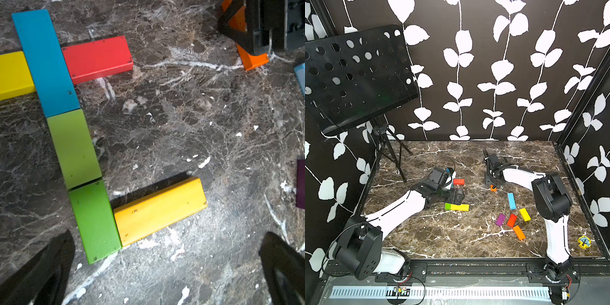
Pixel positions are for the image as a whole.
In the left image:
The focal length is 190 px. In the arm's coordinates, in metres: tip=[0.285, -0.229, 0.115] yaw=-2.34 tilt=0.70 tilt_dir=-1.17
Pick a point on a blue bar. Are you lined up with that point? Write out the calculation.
Blue bar: at (45, 62)
Spot straight below the gripper: (135, 207)
Gap right in the image ≈ -0.080 m
Gap up in the image ≈ 0.119 m
Image right, in the arm's axes = (cos(yaw), sin(yaw)) = (cos(-2.34), sin(-2.34)) = (-0.696, -0.718)
Image up, in the arm's axes = (-sin(yaw), cos(yaw)) = (0.718, -0.696)
Move = gap right × image right + gap up × image up = -0.080 × (-0.696, -0.718) + 0.119 × (0.718, -0.696) = (0.141, -0.025) m
Target = tip + move = (0.285, -0.229) + (0.141, -0.025) = (0.426, -0.254) m
Length of the move = √(0.141² + (-0.025)²) = 0.143 m
Lined up (within 0.02 m)? 0.143 ≥ 0.02, so no
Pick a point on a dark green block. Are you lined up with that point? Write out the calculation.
Dark green block: at (96, 221)
Spot straight below the gripper: (135, 207)
Gap right in the image ≈ -0.033 m
Gap up in the image ≈ -0.009 m
Image right, in the arm's axes = (cos(yaw), sin(yaw)) = (cos(-2.34), sin(-2.34)) = (-0.696, -0.718)
Image up, in the arm's axes = (-sin(yaw), cos(yaw)) = (0.718, -0.696)
Move = gap right × image right + gap up × image up = -0.033 × (-0.696, -0.718) + (-0.009) × (0.718, -0.696) = (0.017, 0.030) m
Target = tip + move = (0.285, -0.229) + (0.017, 0.030) = (0.302, -0.199) m
Length of the move = √(0.017² + 0.030²) = 0.034 m
Lined up (within 0.02 m)? 0.034 ≥ 0.02, so no
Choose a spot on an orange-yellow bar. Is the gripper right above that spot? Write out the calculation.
Orange-yellow bar: at (160, 211)
Spot straight below the gripper: (135, 207)
Gap right in the image ≈ 0.024 m
Gap up in the image ≈ -0.005 m
Image right, in the arm's axes = (cos(yaw), sin(yaw)) = (cos(-2.34), sin(-2.34)) = (-0.696, -0.718)
Image up, in the arm's axes = (-sin(yaw), cos(yaw)) = (0.718, -0.696)
Move = gap right × image right + gap up × image up = 0.024 × (-0.696, -0.718) + (-0.005) × (0.718, -0.696) = (-0.020, -0.014) m
Target = tip + move = (0.285, -0.229) + (-0.020, -0.014) = (0.265, -0.243) m
Length of the move = √((-0.020)² + (-0.014)²) = 0.024 m
Lined up (within 0.02 m)? 0.024 ≥ 0.02, so no
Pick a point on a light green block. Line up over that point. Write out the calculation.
Light green block: at (74, 147)
Spot straight below the gripper: (135, 207)
Gap right in the image ≈ -0.054 m
Gap up in the image ≈ 0.050 m
Image right, in the arm's axes = (cos(yaw), sin(yaw)) = (cos(-2.34), sin(-2.34)) = (-0.696, -0.718)
Image up, in the arm's axes = (-sin(yaw), cos(yaw)) = (0.718, -0.696)
Move = gap right × image right + gap up × image up = -0.054 × (-0.696, -0.718) + 0.050 × (0.718, -0.696) = (0.073, 0.004) m
Target = tip + move = (0.285, -0.229) + (0.073, 0.004) = (0.358, -0.225) m
Length of the move = √(0.073² + 0.004²) = 0.073 m
Already lined up (within 0.02 m)? 0.073 ≥ 0.02, so no
